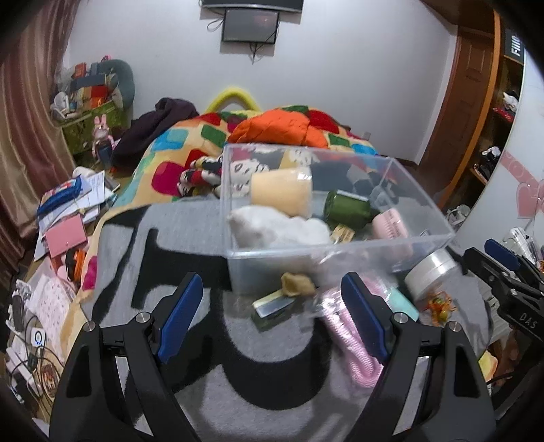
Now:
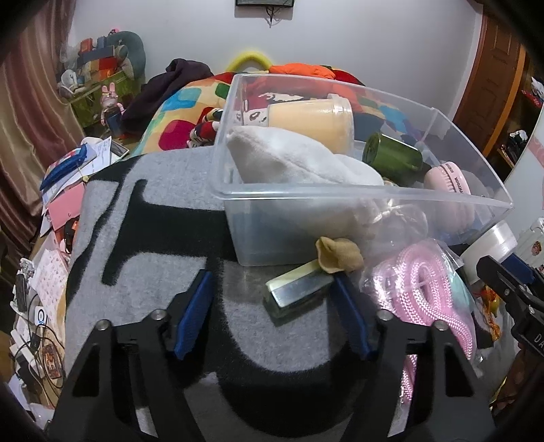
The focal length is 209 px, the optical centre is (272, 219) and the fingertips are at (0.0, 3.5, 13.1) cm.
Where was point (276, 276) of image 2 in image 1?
[258, 298]
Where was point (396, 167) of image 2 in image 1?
[349, 215]
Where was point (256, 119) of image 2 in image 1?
[240, 172]
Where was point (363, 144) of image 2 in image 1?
[326, 195]
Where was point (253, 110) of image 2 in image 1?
[237, 162]
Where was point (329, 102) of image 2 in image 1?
[294, 170]
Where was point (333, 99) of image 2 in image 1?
[298, 168]
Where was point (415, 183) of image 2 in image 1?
[366, 226]
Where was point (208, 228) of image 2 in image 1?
[210, 267]
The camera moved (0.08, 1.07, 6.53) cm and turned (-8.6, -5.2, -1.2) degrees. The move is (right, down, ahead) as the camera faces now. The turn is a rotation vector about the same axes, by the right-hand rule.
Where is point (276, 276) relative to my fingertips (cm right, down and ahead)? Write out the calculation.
In image 1: (258, 298)
Lens distortion: too large to triangulate
Depth: about 12.6 cm
Right of the camera = (x - centre x) * depth / focal length = (276 - 272) * 12.6 / 209 = 0.2 cm
Down from the camera = (y - centre y) * depth / focal length = (276 - 219) * 12.6 / 209 = 3.4 cm
Offset = (right, down, depth) - fingertips = (0.2, 3.4, 12.6) - (0.0, 3.5, 13.1) = (0.2, -0.1, -0.5) cm
If I closed now, would that point be between the fingertips? yes
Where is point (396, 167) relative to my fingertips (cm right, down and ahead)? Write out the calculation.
In image 1: (349, 215)
Lens distortion: too large to triangulate
Depth: about 16.1 cm
Right of the camera: about 11.2 cm
Down from the camera: about -4.8 cm
Offset = (right, down, depth) - fingertips = (11.2, -4.8, 16.1) - (0.0, 3.5, 13.1) = (11.2, -8.3, 3.0) cm
If I closed now, would that point be between the fingertips? no
